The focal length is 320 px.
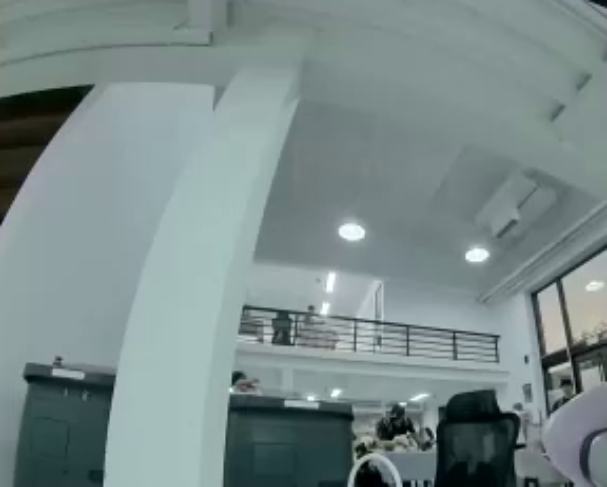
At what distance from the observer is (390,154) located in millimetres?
4909

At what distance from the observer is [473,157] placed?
4527mm

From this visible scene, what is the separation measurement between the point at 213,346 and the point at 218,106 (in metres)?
0.81

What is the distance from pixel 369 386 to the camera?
5780 mm

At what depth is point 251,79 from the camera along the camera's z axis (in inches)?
48.90

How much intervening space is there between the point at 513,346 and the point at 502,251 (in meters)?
2.16

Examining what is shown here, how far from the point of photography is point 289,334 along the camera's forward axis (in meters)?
6.23

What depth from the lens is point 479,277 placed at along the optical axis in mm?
6483

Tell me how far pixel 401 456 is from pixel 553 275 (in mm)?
5363

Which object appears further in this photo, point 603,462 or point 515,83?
point 515,83

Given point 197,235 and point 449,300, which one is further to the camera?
point 449,300

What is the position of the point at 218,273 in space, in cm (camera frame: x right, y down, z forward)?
(-20.2, 6.4, 79.1)

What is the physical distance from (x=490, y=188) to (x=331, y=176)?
262.9 centimetres

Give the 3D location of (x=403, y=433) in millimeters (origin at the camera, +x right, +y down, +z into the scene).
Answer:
(1084, 2223, 3164)

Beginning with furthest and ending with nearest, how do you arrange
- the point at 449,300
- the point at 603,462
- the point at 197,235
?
1. the point at 449,300
2. the point at 197,235
3. the point at 603,462

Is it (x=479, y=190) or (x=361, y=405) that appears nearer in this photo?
(x=479, y=190)

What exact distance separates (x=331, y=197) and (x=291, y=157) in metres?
0.97

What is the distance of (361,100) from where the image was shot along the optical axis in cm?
152.3

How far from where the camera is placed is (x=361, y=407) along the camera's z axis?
18.396 feet

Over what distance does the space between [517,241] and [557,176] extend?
474.4 centimetres

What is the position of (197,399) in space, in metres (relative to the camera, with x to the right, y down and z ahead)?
(-0.237, 0.304, 0.628)

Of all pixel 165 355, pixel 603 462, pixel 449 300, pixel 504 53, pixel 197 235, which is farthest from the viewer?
pixel 449 300

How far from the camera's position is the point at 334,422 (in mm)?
1080
